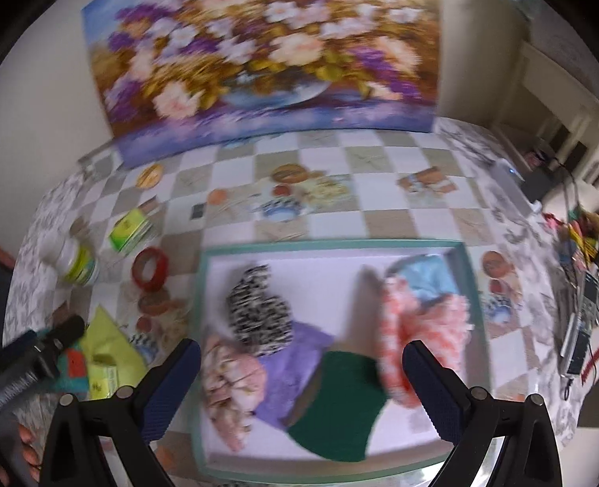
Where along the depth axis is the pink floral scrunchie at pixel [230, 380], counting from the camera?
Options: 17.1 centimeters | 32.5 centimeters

17.1 centimeters

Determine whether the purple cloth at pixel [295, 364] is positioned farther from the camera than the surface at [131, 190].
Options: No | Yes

No

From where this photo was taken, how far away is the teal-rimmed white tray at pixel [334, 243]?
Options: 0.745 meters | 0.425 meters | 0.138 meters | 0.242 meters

0.242 meters

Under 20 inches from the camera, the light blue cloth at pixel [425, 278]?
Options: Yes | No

Yes

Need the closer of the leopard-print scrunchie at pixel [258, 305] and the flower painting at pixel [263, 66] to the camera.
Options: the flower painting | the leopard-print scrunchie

the leopard-print scrunchie

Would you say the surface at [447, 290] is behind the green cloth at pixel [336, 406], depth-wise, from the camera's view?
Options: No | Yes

Yes

